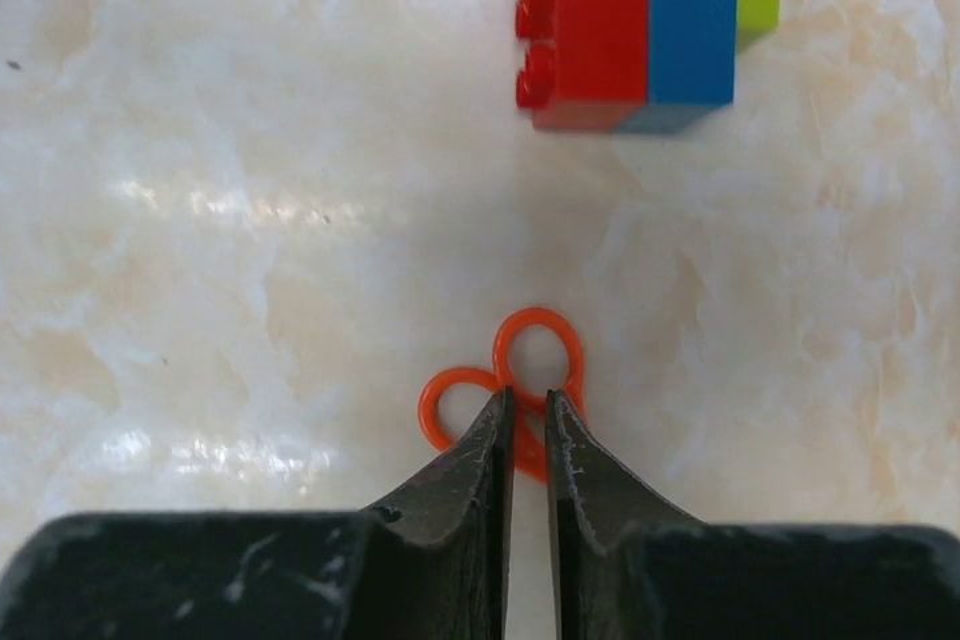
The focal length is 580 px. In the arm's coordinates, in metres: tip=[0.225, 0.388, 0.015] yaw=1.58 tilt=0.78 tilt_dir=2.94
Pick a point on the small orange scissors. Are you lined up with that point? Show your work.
Small orange scissors: at (531, 463)
Where the gripper would land, going straight down: (527, 399)
Offset right in the image ≈ 0.001 m
Offset up in the image ≈ -0.017 m
Image right, in the arm's axes = (cos(yaw), sin(yaw)) = (cos(1.58), sin(1.58)) = (-0.009, 1.000)
Image up, in the arm's axes = (-sin(yaw), cos(yaw)) = (-1.000, -0.009)
Move = offset right · image right + offset up · image up = 0.001 · (-0.009, 1.000) + (-0.017) · (-1.000, -0.009) = (0.017, 0.001) m
Target = tip + move = (0.225, 0.388) + (0.017, 0.001) = (0.242, 0.389) m
Distance to move = √(0.017² + 0.001²) = 0.017 m
Lined up (within 0.02 m)? 0.017 < 0.02, so yes
